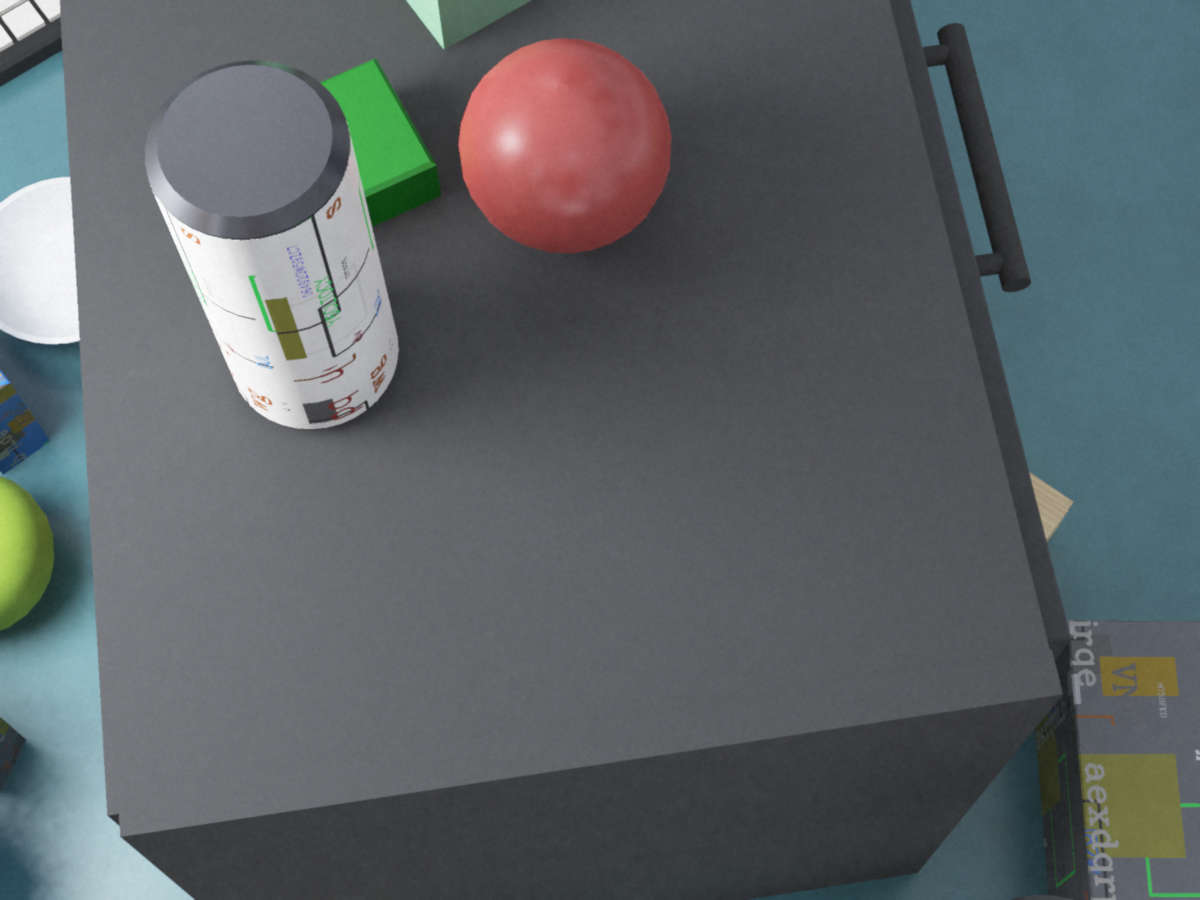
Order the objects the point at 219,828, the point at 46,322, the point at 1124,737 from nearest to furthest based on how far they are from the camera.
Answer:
the point at 219,828, the point at 1124,737, the point at 46,322

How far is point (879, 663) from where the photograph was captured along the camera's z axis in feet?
1.94

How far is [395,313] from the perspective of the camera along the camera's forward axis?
2.090 ft

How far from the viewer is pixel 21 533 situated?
86.7 centimetres

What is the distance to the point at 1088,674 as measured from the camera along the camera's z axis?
0.82 m

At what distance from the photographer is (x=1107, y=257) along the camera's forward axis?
3.215 feet

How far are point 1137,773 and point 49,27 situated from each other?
648 millimetres

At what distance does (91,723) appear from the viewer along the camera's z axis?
0.89m

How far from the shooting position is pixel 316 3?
682 mm

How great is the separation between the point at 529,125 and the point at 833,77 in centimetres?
13.1

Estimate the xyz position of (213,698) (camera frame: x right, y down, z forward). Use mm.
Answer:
(-115, 74, 589)

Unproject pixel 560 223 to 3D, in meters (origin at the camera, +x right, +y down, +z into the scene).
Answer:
(-0.012, -0.069, 0.601)

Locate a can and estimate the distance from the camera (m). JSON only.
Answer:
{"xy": [277, 239], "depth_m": 0.504}

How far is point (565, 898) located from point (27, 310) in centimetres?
40.3

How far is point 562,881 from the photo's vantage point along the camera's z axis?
0.75m

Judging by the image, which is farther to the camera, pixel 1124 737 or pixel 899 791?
pixel 1124 737

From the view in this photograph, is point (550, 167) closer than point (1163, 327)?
Yes

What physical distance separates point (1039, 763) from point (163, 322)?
0.45 metres
